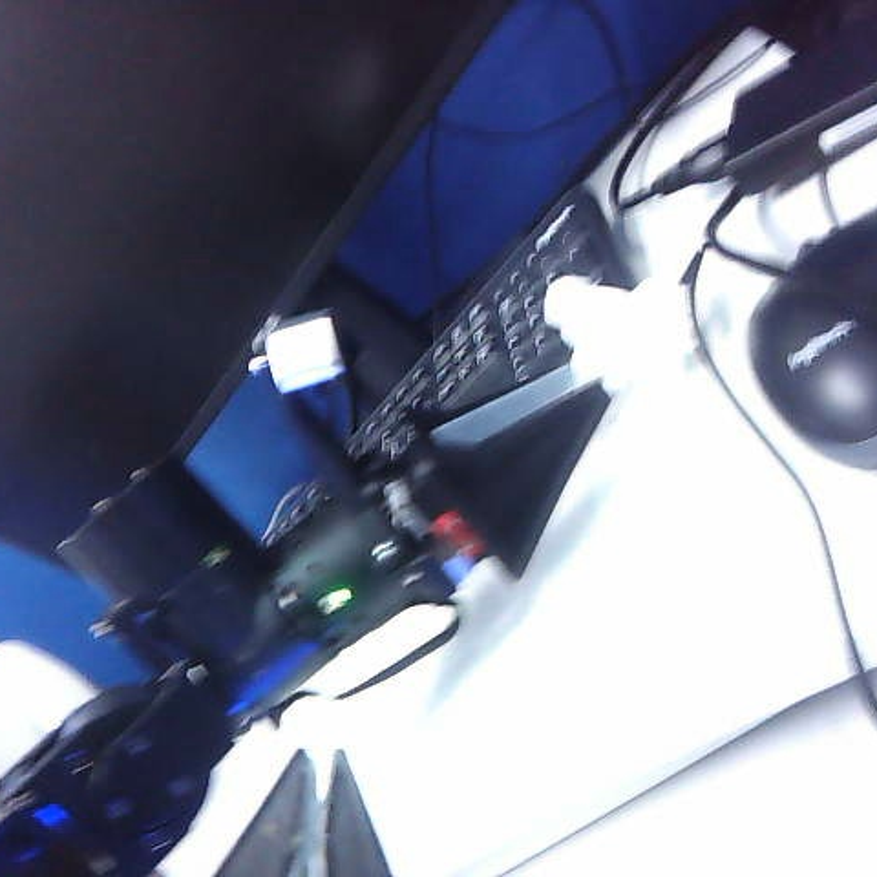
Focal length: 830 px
1. What forward advance puts the fingertips level with the keyboard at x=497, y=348 (m)? Tell me briefly.
0.395 m.
2. is the keyboard on the gripper's right side
Answer yes or no.
yes
